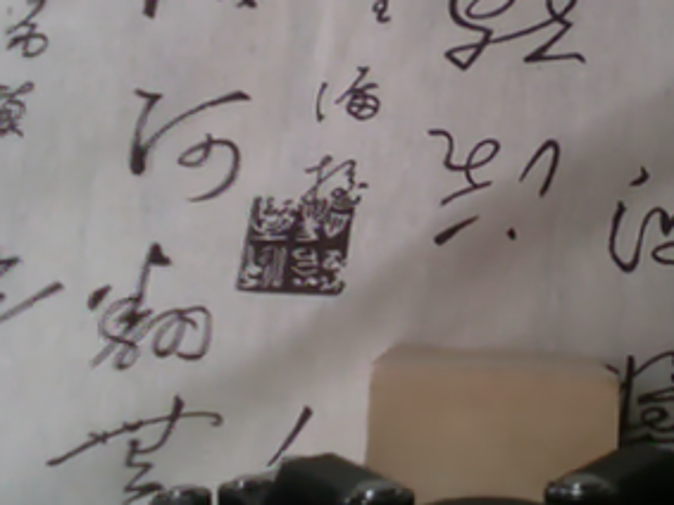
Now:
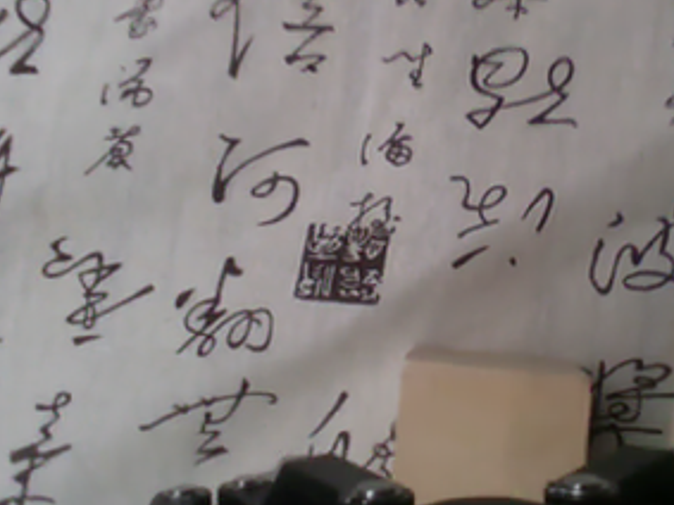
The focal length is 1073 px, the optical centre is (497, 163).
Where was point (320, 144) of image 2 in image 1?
[263, 97]
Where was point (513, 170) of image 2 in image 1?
[507, 119]
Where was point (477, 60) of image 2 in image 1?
out of view
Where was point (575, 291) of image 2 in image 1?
[591, 269]
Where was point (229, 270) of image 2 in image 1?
[154, 259]
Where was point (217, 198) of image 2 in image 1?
[136, 170]
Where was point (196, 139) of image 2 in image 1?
[105, 95]
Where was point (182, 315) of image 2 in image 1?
[97, 318]
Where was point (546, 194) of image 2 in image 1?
[550, 147]
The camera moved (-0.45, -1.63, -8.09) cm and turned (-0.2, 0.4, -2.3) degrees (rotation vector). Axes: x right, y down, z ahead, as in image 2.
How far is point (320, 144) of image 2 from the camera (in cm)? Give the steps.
Match in image 1: (263, 97)
Lens distortion: small
With the camera's turn undone = (263, 97) rotated by (0.2, -0.4, 2.3) degrees = (258, 84)
Disparity in x = 258 - 320 = -62 px
Pixels from centre = 258 - 497 = -239 px
Depth = (focal length * move right - pixels from centre * move ahead) / disparity = (1073 * (-0.45) - (-239) * (-8.09)) / (-62) = (-482.85 - 1933.51) / (-62) = -2416.36 / (-62) = 39.0 cm
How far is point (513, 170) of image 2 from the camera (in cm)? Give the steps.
Match in image 1: (507, 119)
Lens distortion: small
With the camera's turn undone = (507, 119) rotated by (0.2, -0.4, 2.3) degrees = (501, 116)
Disparity in y = 116 - 170 = -54 px
Pixels from centre = 116 - 163 = -47 px
Depth = (focal length * move down - pixels from centre * move ahead) / disparity = (1073 * (-1.63) - (-47) * (-8.09)) / (-54) = (-1748.99 - 380.23) / (-54) = -2129.22 / (-54) = 39.4 cm
